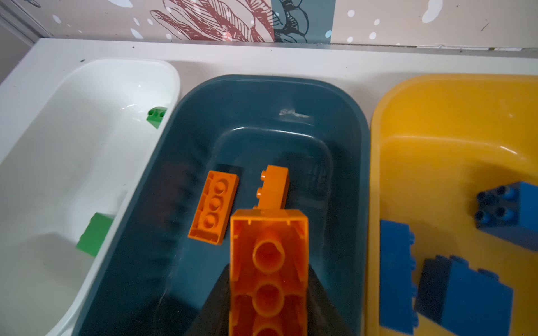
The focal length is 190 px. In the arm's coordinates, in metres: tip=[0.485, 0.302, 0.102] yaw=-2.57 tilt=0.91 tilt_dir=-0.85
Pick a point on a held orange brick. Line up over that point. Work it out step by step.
Held orange brick: at (269, 247)
Where the gripper would land: (266, 272)
Offset right in the image ≈ 0.006 m
Offset up in the image ≈ 0.011 m
Image right, in the arm's axes = (cos(yaw), sin(yaw)) = (cos(-2.57), sin(-2.57)) = (-0.841, -0.541)
Image up, in the arm's axes = (-sin(yaw), cos(yaw)) = (0.541, -0.841)
Move = offset right * image right + offset up * image up = 0.006 * (-0.841, -0.541) + 0.011 * (0.541, -0.841) = (0.001, -0.012) m
New position = tip + move = (0.485, 0.302) + (0.001, -0.012) = (0.486, 0.290) m
Length of the move = sqrt(0.001^2 + (-0.012)^2) = 0.012 m
Lined up before moving (within 0.02 m)? 0.012 < 0.02, so yes
